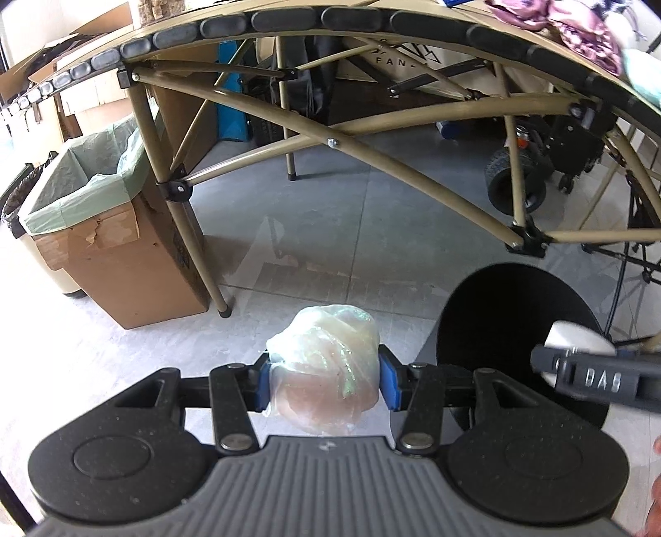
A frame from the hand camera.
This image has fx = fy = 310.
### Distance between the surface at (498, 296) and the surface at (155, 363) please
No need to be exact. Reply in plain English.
It's about 0.57 m.

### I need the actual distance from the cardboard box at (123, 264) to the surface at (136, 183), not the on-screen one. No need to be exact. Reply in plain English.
Roughly 0.15 m.

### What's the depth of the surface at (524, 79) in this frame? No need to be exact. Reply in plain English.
It's roughly 0.47 m from the lens.

